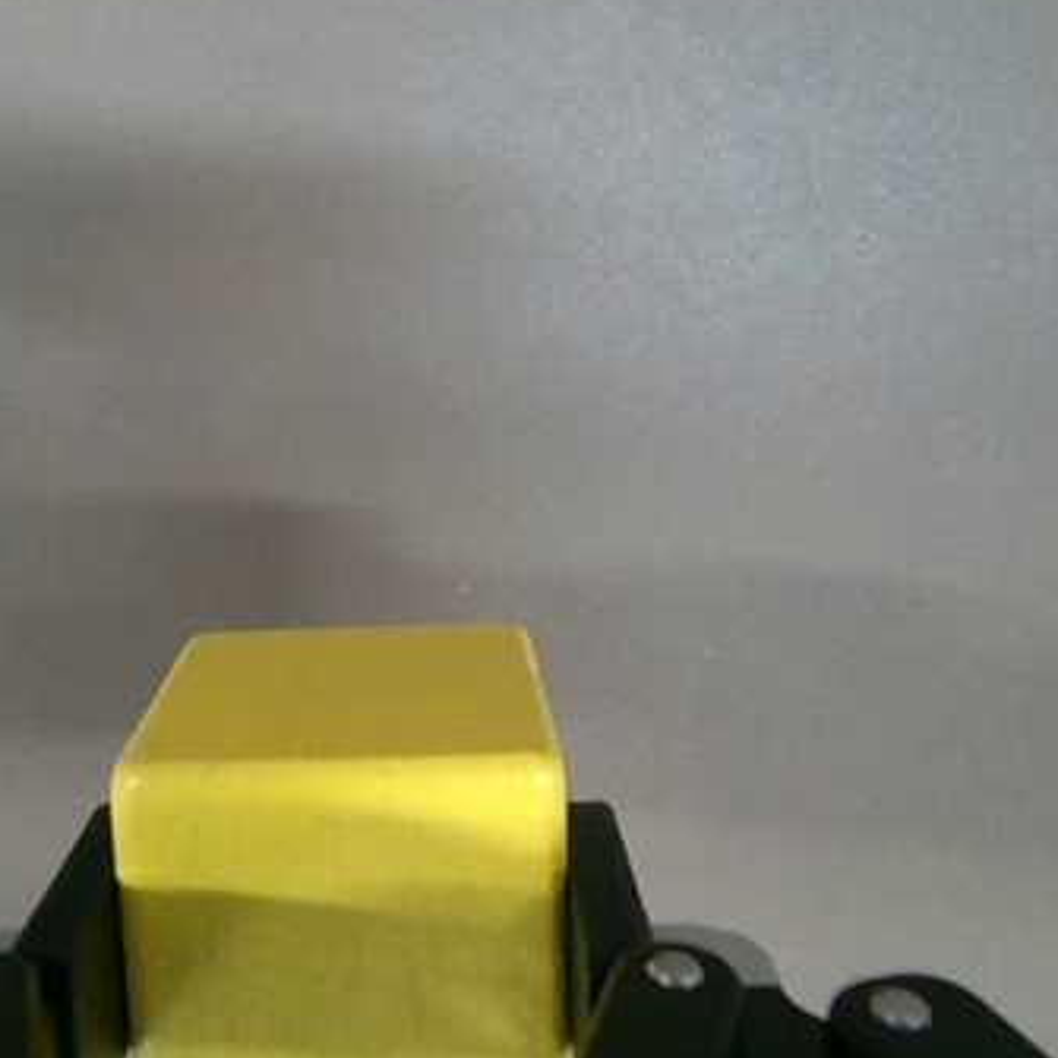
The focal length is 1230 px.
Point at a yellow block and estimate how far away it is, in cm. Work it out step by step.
Location: (339, 803)
Opposite edges: (124, 903), (559, 893)
Span in pixels = sqrt((559 - 124)^2 + (903 - 893)^2) = 435 px
True span ≈ 4.8 cm
Depth = focal length * true span / span in pixels = 1230 * 4.8 / 435 = 13.6 cm
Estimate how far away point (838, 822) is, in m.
0.264
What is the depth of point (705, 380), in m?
0.246
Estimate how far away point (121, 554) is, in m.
0.252
